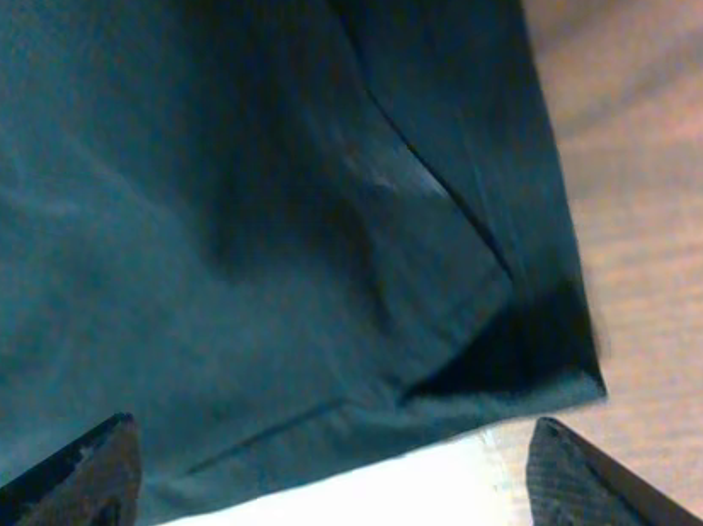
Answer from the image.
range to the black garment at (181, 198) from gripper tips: 3 inches.
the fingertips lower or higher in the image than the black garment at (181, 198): Lower.
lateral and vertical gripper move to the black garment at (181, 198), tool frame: 1 inch left; 1 inch up.
